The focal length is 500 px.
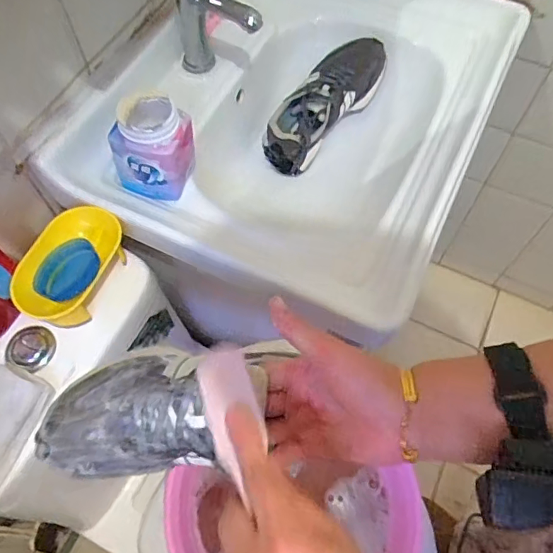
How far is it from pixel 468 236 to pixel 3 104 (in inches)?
43.70

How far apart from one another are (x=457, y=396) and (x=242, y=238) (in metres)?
0.384

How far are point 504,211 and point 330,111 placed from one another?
0.609 meters

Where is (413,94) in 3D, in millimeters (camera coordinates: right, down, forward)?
(231, -307, 844)

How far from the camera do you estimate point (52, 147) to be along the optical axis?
0.620 metres

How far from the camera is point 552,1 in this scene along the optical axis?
76.6cm

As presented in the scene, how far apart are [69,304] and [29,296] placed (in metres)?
0.044

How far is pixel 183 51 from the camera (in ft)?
2.519

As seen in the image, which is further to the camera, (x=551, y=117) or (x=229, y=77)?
(x=551, y=117)

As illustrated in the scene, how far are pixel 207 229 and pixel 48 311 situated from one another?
21.2 centimetres

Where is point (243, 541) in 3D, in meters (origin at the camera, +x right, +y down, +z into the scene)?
(-0.019, 0.151, 0.288)

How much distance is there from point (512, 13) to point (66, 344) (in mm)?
823

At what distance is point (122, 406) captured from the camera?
0.398 meters

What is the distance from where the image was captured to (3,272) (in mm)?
553

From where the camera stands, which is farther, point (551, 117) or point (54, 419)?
point (551, 117)

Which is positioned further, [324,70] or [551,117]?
[551,117]

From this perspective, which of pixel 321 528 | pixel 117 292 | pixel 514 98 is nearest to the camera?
pixel 321 528

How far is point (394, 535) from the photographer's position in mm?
684

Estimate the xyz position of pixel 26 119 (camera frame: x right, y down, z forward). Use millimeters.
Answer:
(-303, -191, 590)

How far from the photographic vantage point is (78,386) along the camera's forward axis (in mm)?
408

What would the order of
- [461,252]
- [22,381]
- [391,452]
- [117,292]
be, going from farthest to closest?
[461,252] → [117,292] → [22,381] → [391,452]

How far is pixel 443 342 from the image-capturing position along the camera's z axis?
1.403m

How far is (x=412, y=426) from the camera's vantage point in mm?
342
